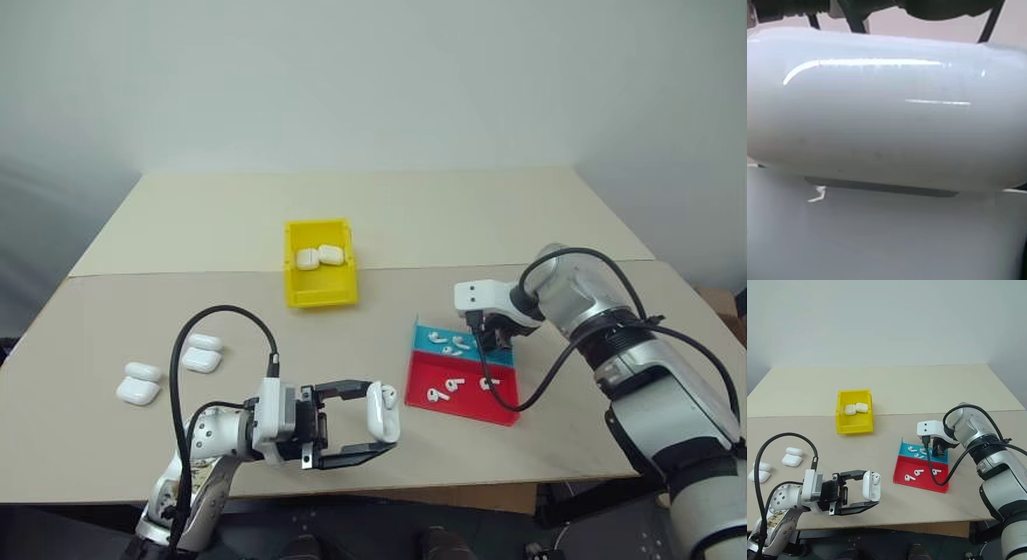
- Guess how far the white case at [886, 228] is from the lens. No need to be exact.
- 87 mm
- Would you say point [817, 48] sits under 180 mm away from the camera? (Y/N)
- Y
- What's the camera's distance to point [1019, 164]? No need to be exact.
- 79 mm
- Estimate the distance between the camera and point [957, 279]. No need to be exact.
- 86 mm
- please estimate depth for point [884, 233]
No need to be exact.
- 87 mm
